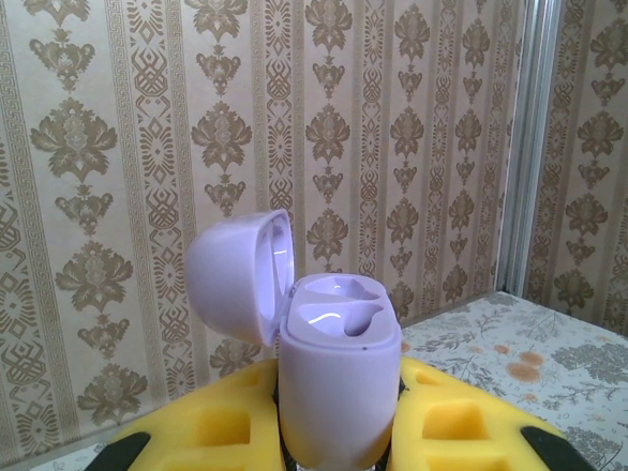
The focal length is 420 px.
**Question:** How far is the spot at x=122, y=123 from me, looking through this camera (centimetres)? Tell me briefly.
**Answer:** 40.8 cm from the camera.

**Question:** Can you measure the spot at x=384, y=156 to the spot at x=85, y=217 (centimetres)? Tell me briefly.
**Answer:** Roughly 38.5 cm.

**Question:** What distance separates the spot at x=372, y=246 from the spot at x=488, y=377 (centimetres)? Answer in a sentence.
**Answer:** The distance is about 23.3 cm.

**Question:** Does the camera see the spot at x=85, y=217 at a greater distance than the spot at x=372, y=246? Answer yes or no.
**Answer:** No

